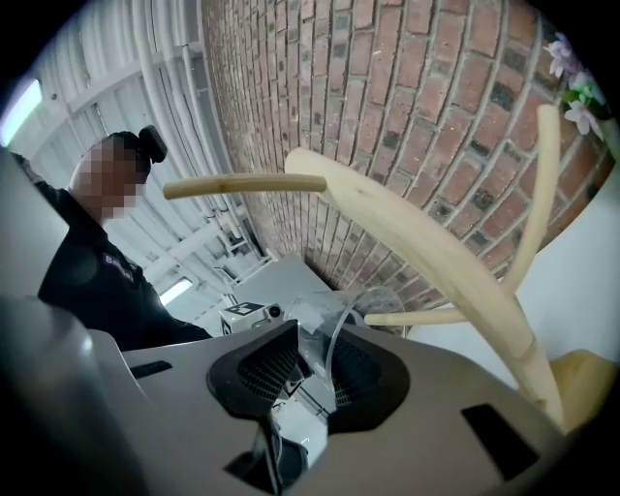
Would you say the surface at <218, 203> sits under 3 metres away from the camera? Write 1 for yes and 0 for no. 1
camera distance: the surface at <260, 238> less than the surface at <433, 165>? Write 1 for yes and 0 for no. 0
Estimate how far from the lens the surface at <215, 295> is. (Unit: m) 2.82
